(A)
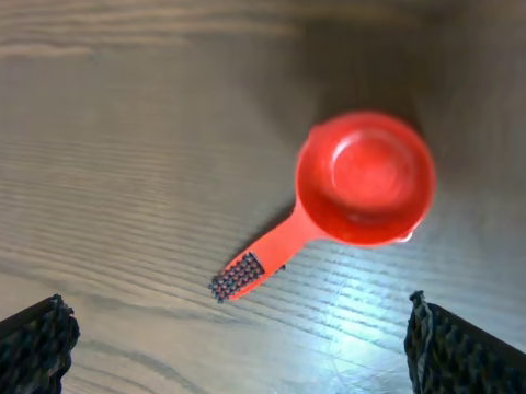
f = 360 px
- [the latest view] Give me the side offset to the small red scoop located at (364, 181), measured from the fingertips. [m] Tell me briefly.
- Maybe 0.064 m to the right.
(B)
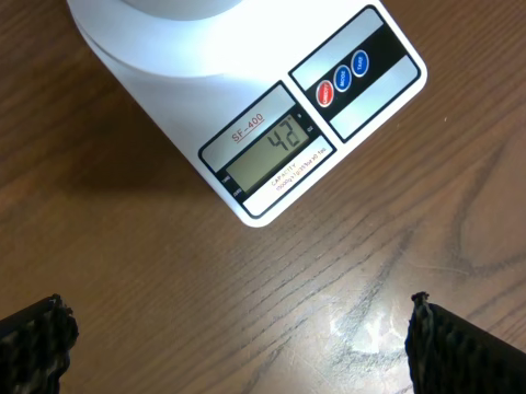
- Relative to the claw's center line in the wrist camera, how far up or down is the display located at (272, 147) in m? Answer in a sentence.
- I'd say 0.004 m up.
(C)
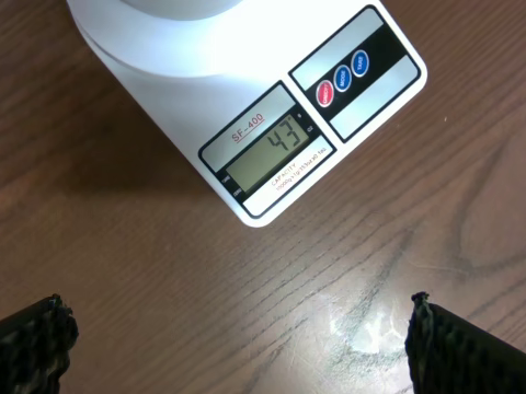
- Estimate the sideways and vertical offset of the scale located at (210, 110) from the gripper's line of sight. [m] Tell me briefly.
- Roughly 0.019 m to the left and 0.026 m up.
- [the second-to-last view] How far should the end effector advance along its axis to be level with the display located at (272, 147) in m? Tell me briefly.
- 0.137 m or so.
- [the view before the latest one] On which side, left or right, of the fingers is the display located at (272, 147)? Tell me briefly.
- right
